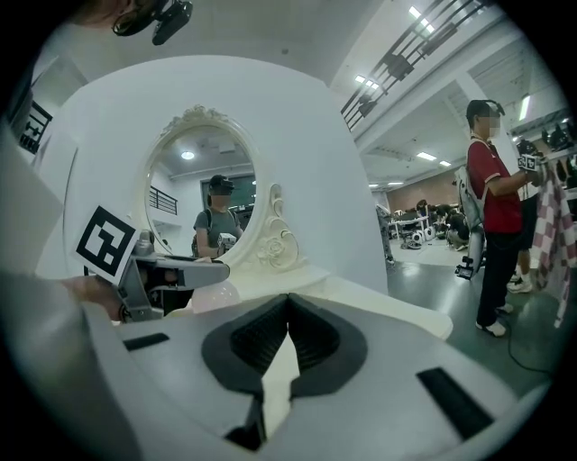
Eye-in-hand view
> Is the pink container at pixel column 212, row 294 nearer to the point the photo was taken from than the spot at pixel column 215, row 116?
yes
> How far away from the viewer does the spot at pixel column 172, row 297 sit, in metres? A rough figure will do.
0.15 metres or so.
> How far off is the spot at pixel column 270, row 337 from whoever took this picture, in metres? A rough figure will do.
Depth: 0.08 metres.
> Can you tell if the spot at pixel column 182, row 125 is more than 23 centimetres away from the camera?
yes
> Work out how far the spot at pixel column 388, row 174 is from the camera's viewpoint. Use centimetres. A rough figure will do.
Maybe 355 centimetres.
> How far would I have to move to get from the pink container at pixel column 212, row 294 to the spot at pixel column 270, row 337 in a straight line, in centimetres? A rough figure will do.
approx 13 centimetres
